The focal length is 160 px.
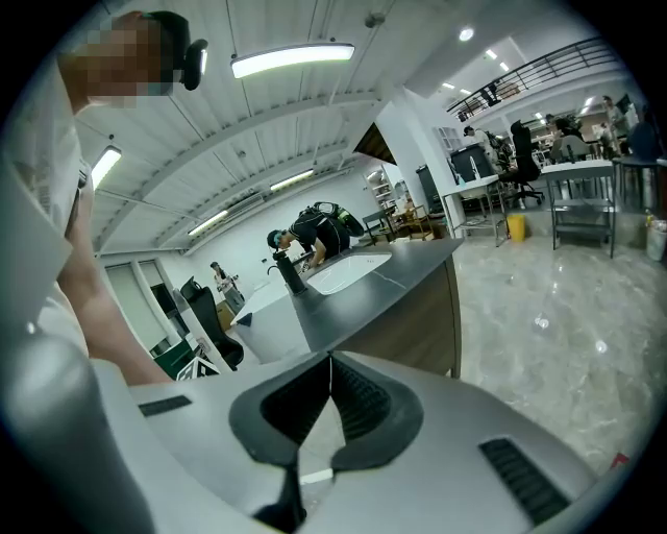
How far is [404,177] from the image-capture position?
105.92 inches

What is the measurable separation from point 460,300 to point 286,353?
5.749 ft

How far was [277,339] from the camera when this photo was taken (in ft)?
5.03

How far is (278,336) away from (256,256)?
2893 millimetres

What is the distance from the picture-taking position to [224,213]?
313.9cm

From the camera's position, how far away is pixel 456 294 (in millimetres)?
464

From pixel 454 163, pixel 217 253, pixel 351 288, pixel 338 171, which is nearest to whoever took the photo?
pixel 351 288

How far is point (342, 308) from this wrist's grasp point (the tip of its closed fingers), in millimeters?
249

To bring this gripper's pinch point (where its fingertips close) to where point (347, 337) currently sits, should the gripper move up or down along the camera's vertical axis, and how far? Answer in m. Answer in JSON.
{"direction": "down", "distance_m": 0.058}

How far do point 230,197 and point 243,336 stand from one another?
301.4cm

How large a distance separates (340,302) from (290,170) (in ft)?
13.05

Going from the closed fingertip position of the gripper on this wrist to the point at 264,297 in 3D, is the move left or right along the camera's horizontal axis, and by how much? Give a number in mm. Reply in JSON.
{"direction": "left", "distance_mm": 854}

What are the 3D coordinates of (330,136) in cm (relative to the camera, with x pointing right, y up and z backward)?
(-7.4, 293.2, -279.7)

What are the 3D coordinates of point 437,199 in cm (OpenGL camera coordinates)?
(185.6, 130.4, -241.7)

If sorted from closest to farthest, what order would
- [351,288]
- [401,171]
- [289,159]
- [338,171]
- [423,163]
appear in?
[351,288], [423,163], [401,171], [289,159], [338,171]

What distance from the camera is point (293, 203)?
3906 millimetres

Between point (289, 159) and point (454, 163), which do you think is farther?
point (289, 159)

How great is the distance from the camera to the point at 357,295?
37.5cm

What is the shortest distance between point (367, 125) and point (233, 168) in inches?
108.26

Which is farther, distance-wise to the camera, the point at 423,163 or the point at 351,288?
the point at 423,163

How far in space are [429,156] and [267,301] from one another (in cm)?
291.0

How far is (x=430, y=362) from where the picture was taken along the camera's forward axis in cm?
45.9

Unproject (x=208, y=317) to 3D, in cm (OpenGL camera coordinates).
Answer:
(-101.0, -36.8, -105.4)

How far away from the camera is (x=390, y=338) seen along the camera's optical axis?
361mm

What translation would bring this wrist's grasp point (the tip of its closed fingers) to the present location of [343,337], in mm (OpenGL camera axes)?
(22, -58, -151)

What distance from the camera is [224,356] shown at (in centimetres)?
103.4

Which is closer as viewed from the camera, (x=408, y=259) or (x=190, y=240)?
(x=408, y=259)
